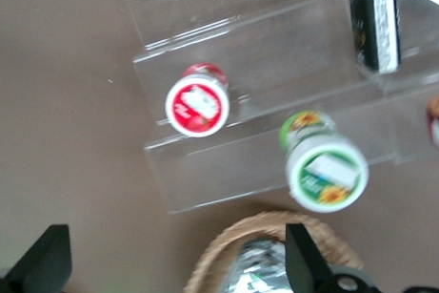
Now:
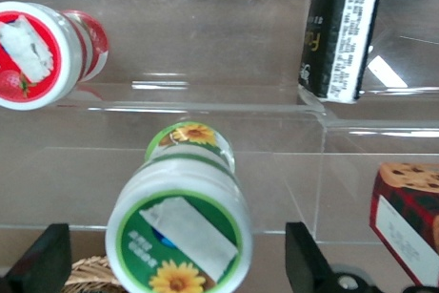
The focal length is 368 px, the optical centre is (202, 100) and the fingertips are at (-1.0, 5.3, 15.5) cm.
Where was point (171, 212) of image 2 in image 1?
[320, 163]
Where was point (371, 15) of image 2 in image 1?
[394, 12]
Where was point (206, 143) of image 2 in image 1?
[317, 122]
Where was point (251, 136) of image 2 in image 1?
[339, 108]
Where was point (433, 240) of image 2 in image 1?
out of view
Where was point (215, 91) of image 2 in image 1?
[303, 84]
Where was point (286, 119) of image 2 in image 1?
[357, 92]
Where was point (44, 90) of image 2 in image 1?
[216, 121]
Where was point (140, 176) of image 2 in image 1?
[296, 151]
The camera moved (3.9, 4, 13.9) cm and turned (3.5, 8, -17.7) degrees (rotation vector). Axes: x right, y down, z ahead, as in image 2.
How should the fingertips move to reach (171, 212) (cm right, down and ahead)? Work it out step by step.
Same point in image 1: (320, 163)
Lens distortion: small
Corrected for the turn = (320, 163) rotated by (-3.5, -8, 17.7) degrees = (240, 209)
Shift in x = 240 − 171 = 69 px
Pixels from centre = 240 − 202 = 38 px
Depth = (focal length × move right − pixels from centre × move ahead) ÷ shift = (368 × 3.9 − 38 × 13.9) ÷ 69 = (1435.2 − 528.2) ÷ 69 = 907 ÷ 69 = 13.1 cm
Right of the camera = (x − centre x) × depth ÷ focal length = (171 − 202) × 13.1 ÷ 368 = -1.1 cm
Down from the camera = (y − centre y) × depth ÷ focal length = (212 − 100) × 13.1 ÷ 368 = 4.0 cm
From the fingertips = (right, down, depth) − fingertips = (-1.1, 4.0, 13.1) − (-1.0, 5.3, 15.5) = (-0.1, -1.3, -2.4) cm
If I closed now, would that point be between the fingertips? maybe
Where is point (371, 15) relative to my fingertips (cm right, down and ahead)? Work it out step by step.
Same point in image 1: (394, 12)
Lens distortion: small
Corrected for the turn = (394, 12) rotated by (-3.5, -8, 17.7) degrees = (345, 90)
Shift in y = 90 − 15 = 75 px
Pixels from centre = 90 − 100 = -10 px
Depth = (focal length × move down − pixels from centre × move ahead) ÷ shift = (368 × 4 − (-10) × 13.9) ÷ 75 = (1472 − (-139)) ÷ 75 = 1611 ÷ 75 = 21.5 cm
Right of the camera = (x − centre x) × depth ÷ focal length = (371 − 202) × 21.5 ÷ 368 = 9.9 cm
Down from the camera = (y − centre y) × depth ÷ focal length = (15 − 100) × 21.5 ÷ 368 = -5.0 cm
From the fingertips = (right, down, depth) − fingertips = (9.9, -5.0, 21.5) − (-1.0, 5.3, 15.5) = (10.9, -10.3, 6.0) cm
If I closed now, would that point be between the fingertips? no
